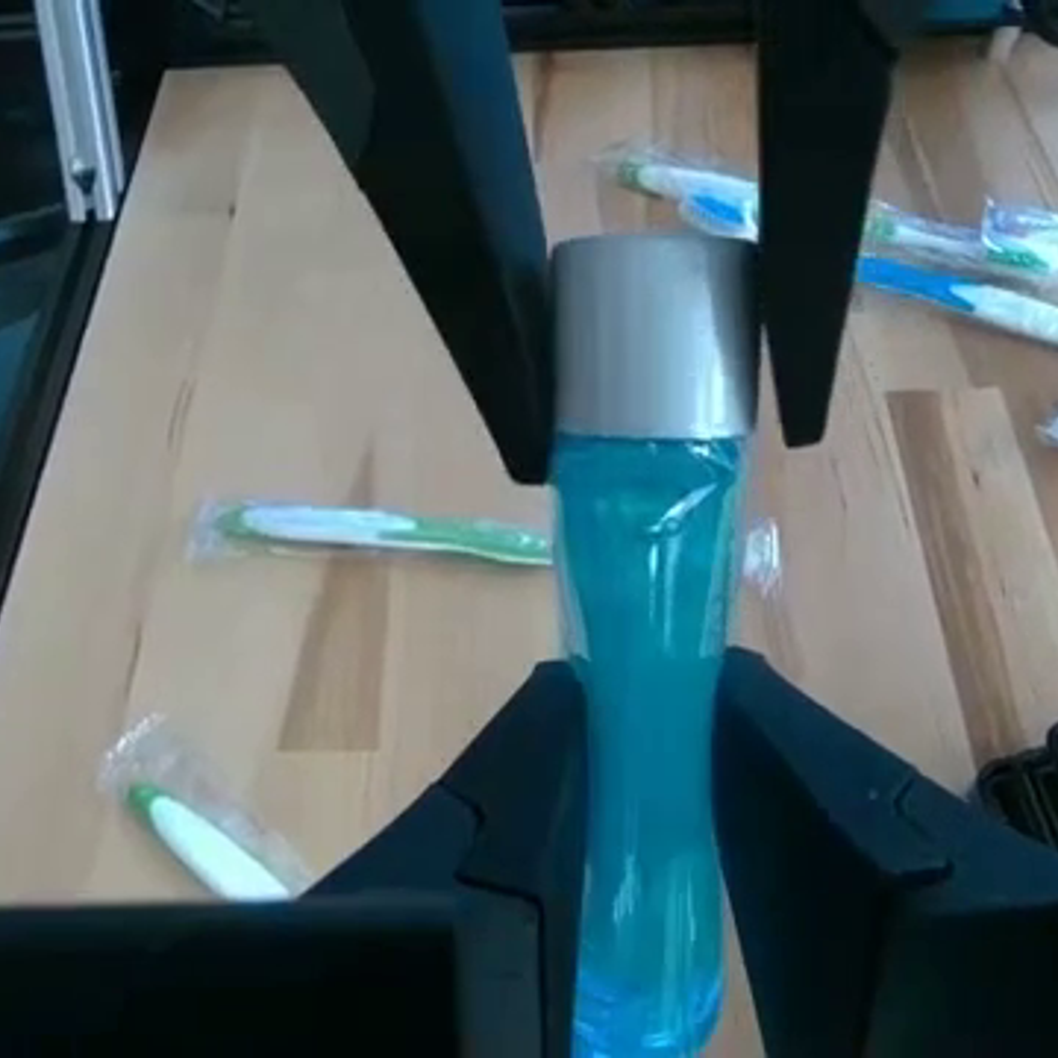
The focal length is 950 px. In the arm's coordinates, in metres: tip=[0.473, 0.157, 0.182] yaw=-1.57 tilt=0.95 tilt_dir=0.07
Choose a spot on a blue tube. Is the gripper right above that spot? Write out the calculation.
Blue tube: pixel (648, 489)
Going straight down, the gripper lands at: (658, 688)
Offset right in the image ≈ 0.000 m
Offset up in the image ≈ 0.010 m
Image right, in the arm's axes = (cos(yaw), sin(yaw)) = (cos(-1.57), sin(-1.57)) = (0.001, -1.000)
Image up, in the arm's axes = (-sin(yaw), cos(yaw)) = (1.000, 0.001)
Move = offset right · image right + offset up · image up = 0.000 · (0.001, -1.000) + 0.010 · (1.000, 0.001) = (0.010, 0.000) m
Target = tip + move = (0.473, 0.157) + (0.010, 0.000) = (0.483, 0.157) m
Length of the move = √(0.010² + 0.000²) = 0.010 m
Lined up (within 0.02 m)? 0.010 < 0.02, so yes
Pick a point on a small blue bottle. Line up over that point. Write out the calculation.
Small blue bottle: pixel (653, 321)
Going straight down, the gripper lands at: (658, 688)
Offset right in the image ≈ 0.002 m
Offset up in the image ≈ 0.022 m
Image right, in the arm's axes = (cos(yaw), sin(yaw)) = (cos(-1.57), sin(-1.57)) = (0.001, -1.000)
Image up, in the arm's axes = (-sin(yaw), cos(yaw)) = (1.000, 0.001)
Move = offset right · image right + offset up · image up = 0.002 · (0.001, -1.000) + 0.022 · (1.000, 0.001) = (0.022, -0.002) m
Target = tip + move = (0.473, 0.157) + (0.022, -0.002) = (0.495, 0.155) m
Length of the move = √(0.022² + (-0.002)²) = 0.022 m
Lined up before moving (within 0.02 m)? 0.022 ≥ 0.02, so no
